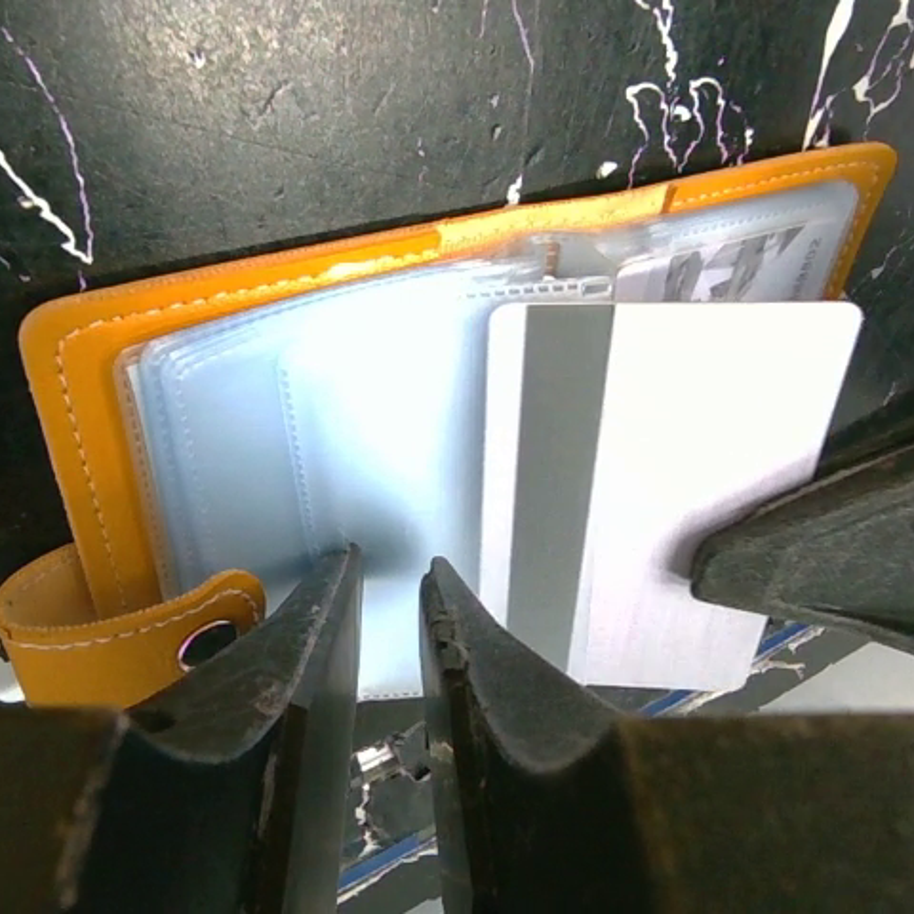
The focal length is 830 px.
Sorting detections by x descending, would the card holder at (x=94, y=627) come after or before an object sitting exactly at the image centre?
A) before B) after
B) after
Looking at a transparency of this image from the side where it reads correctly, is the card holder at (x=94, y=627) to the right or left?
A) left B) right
A) left
